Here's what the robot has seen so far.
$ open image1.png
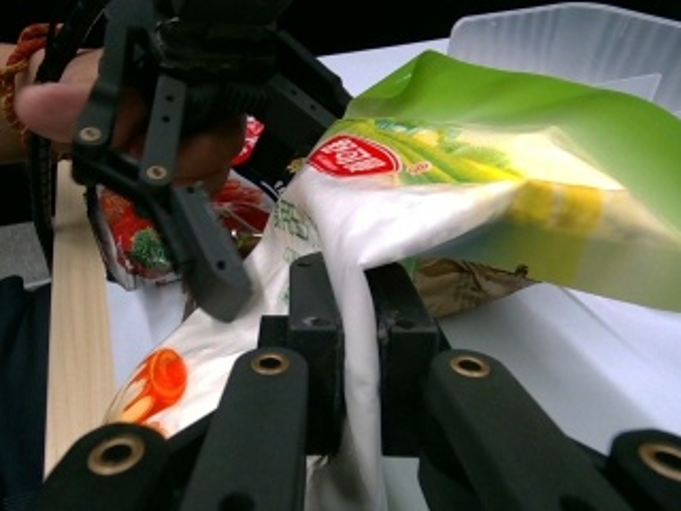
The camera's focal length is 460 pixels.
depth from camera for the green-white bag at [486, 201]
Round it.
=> About 0.09 meters
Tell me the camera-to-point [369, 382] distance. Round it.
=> About 0.08 meters
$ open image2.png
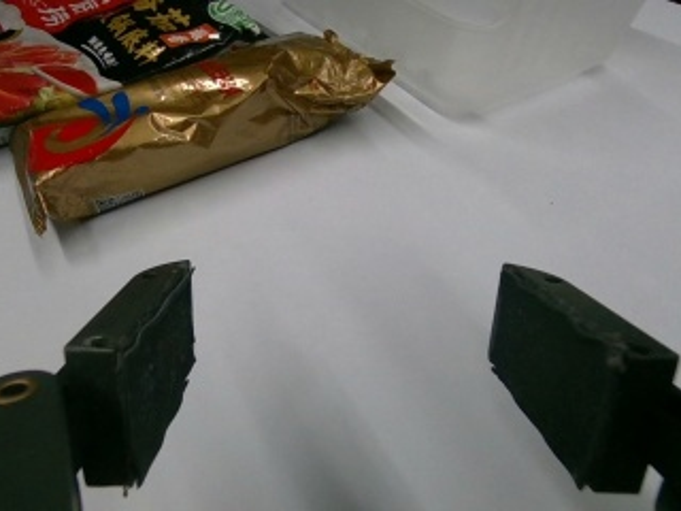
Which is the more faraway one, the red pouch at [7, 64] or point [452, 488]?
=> The red pouch at [7, 64]
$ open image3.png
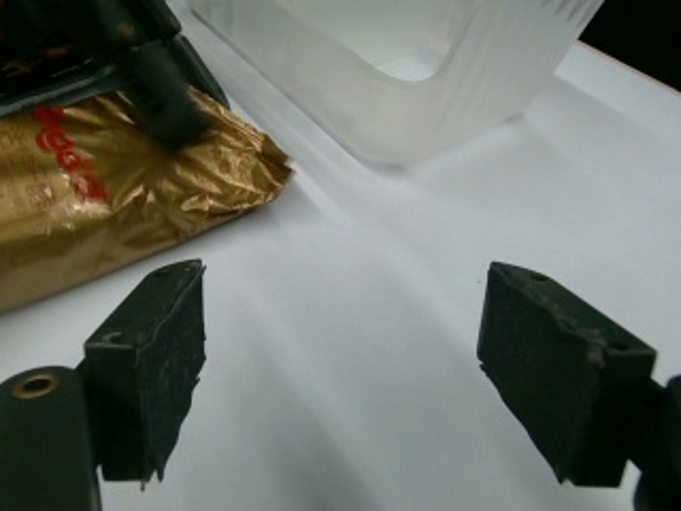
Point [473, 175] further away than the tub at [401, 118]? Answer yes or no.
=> Yes
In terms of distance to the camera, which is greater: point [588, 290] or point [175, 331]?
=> Point [588, 290]
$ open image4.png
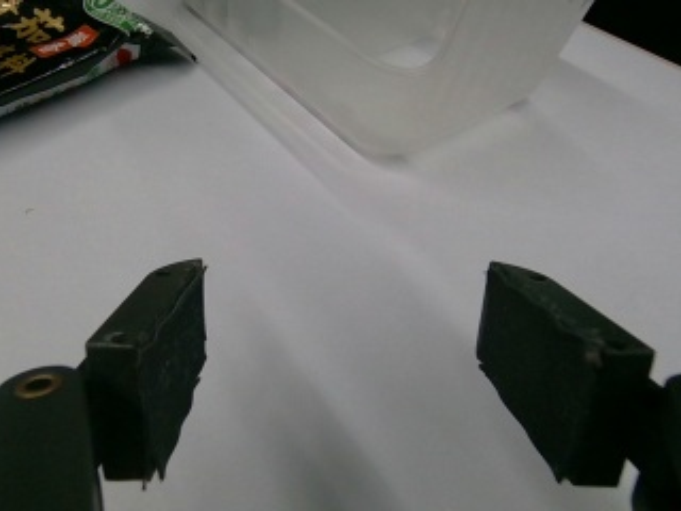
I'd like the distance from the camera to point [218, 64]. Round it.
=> About 0.26 meters
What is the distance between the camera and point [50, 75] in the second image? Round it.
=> About 0.23 meters
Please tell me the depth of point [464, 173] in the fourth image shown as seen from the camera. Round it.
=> About 0.23 meters
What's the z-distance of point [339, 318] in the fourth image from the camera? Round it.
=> About 0.17 meters
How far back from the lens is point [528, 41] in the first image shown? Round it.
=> About 0.36 meters
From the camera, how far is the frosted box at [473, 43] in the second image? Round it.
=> About 0.22 meters
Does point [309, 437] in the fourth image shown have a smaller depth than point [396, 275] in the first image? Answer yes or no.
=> No
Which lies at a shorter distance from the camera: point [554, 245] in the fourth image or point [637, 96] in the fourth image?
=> Point [554, 245] in the fourth image
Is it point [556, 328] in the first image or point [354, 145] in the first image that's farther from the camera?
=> Point [556, 328] in the first image
